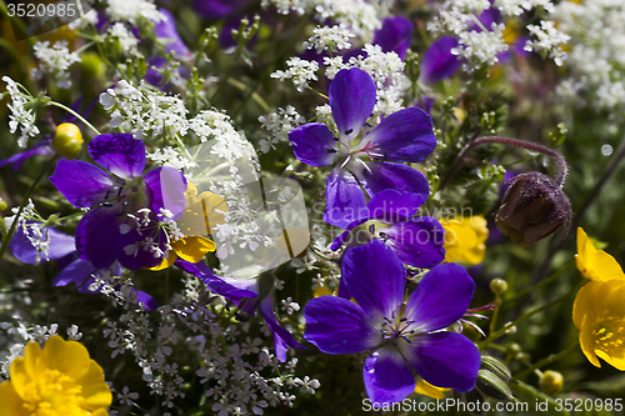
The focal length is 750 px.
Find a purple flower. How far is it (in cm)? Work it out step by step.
Pixel: (398, 324)
Edges: (313, 299), (479, 364)
Span in pixels = √((479 − 313)² + (364 − 299)²) = 178 px
Physical span ≈ 2.9 cm
Distance = focal length × physical span / span in pixels = 750 × 2.9 / 178 = 12.2 cm
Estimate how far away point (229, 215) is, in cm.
11.8
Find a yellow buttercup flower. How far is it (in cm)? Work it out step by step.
Pixel: (195, 226)
Edges: (166, 267), (213, 194)
Span in pixels = √((213 − 166)² + (267 − 194)²) = 87 px
Physical span ≈ 1.4 cm
Distance = focal length × physical span / span in pixels = 750 × 1.4 / 87 = 12.1 cm
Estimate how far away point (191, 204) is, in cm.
12.0
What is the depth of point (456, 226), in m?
0.142
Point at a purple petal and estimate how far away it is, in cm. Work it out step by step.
Pixel: (219, 281)
Edges: (175, 261), (254, 296)
Span in pixels = √((254 − 175)² + (296 − 261)²) = 86 px
Physical span ≈ 1.4 cm
Distance = focal length × physical span / span in pixels = 750 × 1.4 / 86 = 12.2 cm
